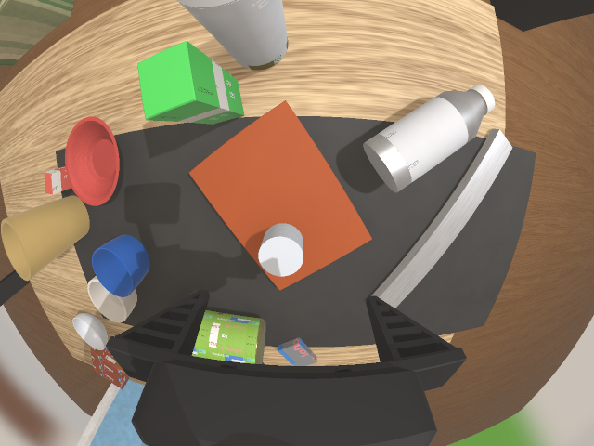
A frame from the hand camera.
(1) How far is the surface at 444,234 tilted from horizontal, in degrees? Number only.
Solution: 0
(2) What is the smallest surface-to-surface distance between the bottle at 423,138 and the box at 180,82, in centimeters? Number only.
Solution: 10.9
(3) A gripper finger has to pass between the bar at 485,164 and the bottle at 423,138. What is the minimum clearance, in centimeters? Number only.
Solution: 3.4
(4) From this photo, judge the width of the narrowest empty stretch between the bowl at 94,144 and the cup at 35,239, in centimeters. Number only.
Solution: 3.4
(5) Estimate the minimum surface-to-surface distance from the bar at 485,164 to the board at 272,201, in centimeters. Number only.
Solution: 5.5
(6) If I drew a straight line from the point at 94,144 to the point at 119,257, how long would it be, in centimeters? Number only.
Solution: 13.8
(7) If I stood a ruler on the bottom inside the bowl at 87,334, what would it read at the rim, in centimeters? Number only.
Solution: 2.9
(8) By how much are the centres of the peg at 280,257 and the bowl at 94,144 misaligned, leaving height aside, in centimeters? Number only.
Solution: 23.2
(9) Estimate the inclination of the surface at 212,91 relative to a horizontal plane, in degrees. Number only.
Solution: 90
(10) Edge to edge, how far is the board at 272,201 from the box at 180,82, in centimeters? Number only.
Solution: 1.2
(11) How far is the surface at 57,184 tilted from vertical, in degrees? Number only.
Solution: 1
